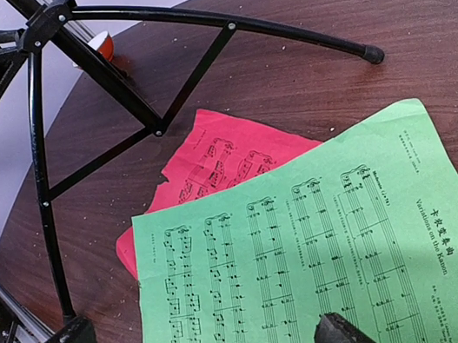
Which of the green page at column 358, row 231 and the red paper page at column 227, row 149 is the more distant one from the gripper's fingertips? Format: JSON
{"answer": "red paper page"}
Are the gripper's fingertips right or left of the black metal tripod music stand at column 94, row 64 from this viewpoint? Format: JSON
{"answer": "right"}
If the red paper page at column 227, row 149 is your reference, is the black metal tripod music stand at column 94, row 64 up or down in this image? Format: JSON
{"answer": "up"}
